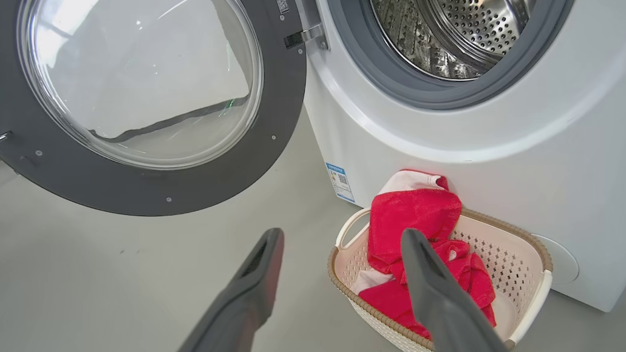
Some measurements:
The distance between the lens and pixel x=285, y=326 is 55.7 centimetres.
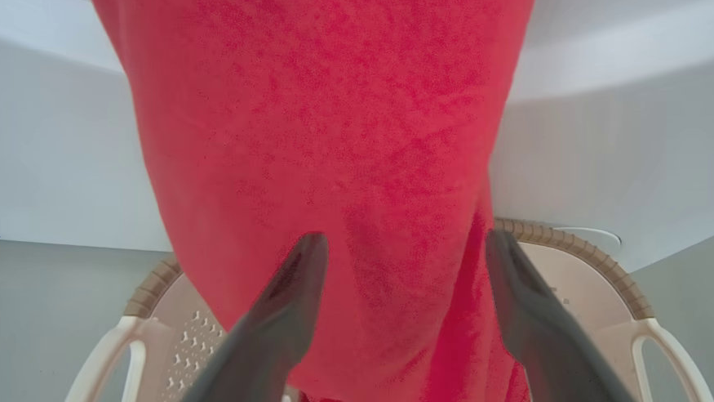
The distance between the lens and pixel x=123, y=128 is 18.7 centimetres.
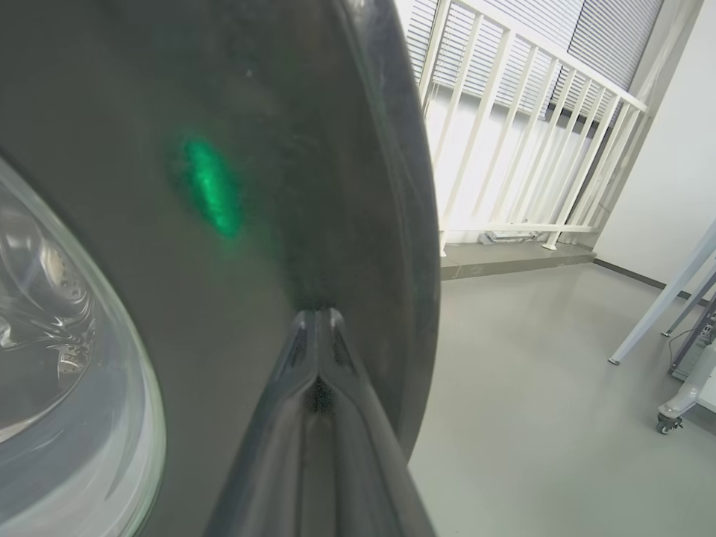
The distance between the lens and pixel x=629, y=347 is 125.2 centimetres.
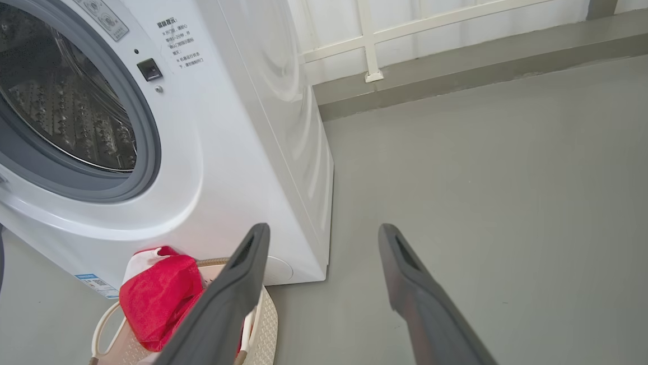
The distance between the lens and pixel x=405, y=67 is 114.5 centimetres.
